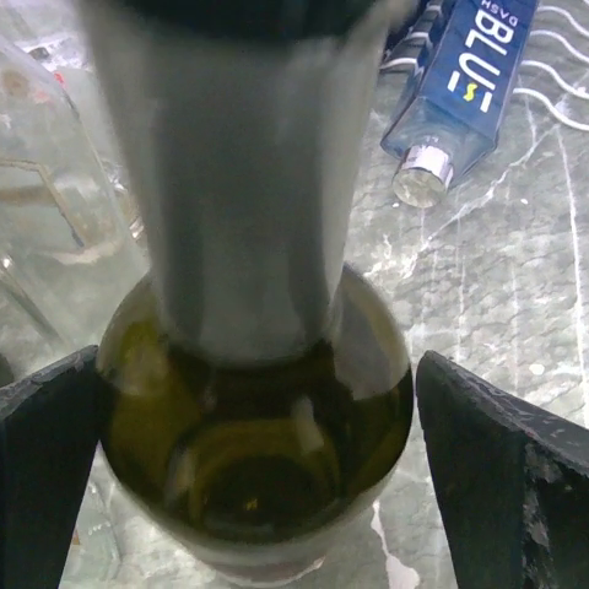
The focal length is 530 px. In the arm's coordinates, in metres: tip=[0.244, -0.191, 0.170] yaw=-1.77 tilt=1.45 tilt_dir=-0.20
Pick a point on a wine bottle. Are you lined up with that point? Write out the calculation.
Wine bottle: at (255, 442)
Where the gripper would land if lowered straight down: (265, 488)
Error right in the picture ≈ 0.000 m
Error up in the picture ≈ -0.032 m (as if seen from straight overhead; perspective puts the point's pixel above the landing spot)
Picture right, in the arm's axes = (cos(yaw), sin(yaw)) = (cos(-1.77), sin(-1.77)) = (-0.198, -0.980)
Picture up, in the arm's axes = (-sin(yaw), cos(yaw)) = (0.980, -0.198)
Move = error right × picture right + error up × picture up = 0.000 × (-0.198, -0.980) + (-0.032) × (0.980, -0.198) = (-0.031, 0.006) m
Goal = tip + move = (0.244, -0.191) + (-0.031, 0.006) = (0.213, -0.185) m
Length of the move = √((-0.031)² + 0.006²) = 0.032 m
Lined up (within 0.02 m)? 0.032 ≥ 0.02, so no
